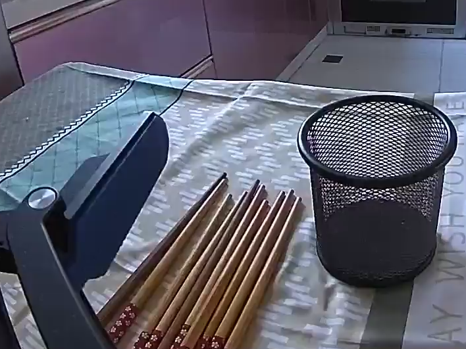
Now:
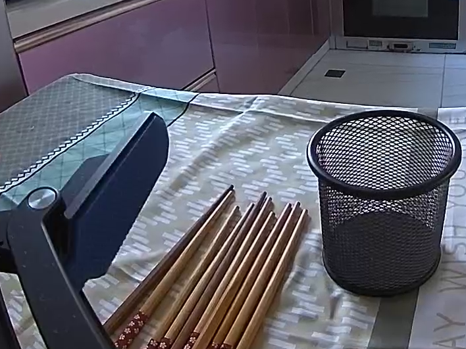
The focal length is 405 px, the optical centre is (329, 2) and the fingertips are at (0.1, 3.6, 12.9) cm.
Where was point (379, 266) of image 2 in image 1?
[373, 256]
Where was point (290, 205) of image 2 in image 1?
[284, 193]
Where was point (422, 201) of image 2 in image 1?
[417, 189]
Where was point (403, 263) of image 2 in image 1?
[397, 254]
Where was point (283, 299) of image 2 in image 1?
[276, 290]
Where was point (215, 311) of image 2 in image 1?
[207, 302]
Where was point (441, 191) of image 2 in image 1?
[436, 179]
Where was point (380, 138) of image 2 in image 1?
[374, 123]
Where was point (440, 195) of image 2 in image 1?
[436, 183]
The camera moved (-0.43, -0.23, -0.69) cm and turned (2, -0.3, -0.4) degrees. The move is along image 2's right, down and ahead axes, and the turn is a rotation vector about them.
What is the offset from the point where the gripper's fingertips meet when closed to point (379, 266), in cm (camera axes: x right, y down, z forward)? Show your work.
Match in image 1: (373, 256)
Lens distortion: too large to triangulate
Estimated depth ~ 20.2 cm
Right of the camera ~ 2.9 cm
Down from the camera ~ 15.7 cm
Offset = (right, down, depth) - fingertips = (2.9, 15.7, 20.2) - (0.1, 3.6, 12.9) = (2.8, 12.1, 7.3) cm
Between the fingers? no
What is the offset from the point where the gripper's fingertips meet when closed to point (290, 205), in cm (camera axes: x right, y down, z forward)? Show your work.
Match in image 1: (284, 193)
Lens distortion: too large to triangulate
Estimated depth ~ 30.0 cm
Right of the camera ~ -3.2 cm
Down from the camera ~ 16.5 cm
Offset = (right, down, depth) - fingertips = (-3.2, 16.5, 30.0) - (0.1, 3.6, 12.9) = (-3.3, 12.9, 17.1) cm
Between the fingers? no
